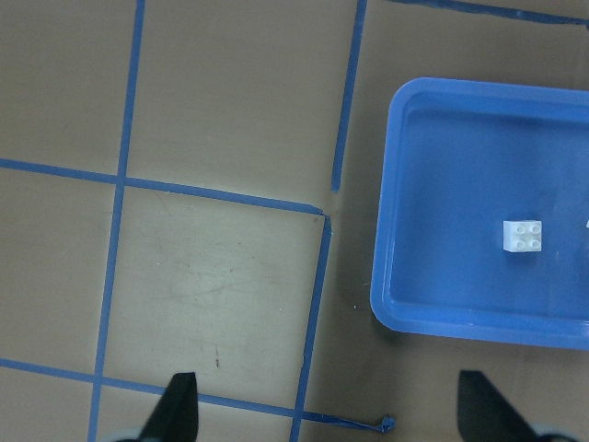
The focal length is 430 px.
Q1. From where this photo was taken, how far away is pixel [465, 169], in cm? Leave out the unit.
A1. 46.6

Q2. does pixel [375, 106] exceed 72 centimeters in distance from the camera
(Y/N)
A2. N

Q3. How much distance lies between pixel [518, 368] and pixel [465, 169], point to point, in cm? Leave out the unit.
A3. 23.3

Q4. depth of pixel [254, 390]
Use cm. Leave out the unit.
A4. 49.7

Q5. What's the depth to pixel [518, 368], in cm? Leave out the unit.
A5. 48.0

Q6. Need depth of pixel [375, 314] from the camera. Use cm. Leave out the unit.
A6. 45.2

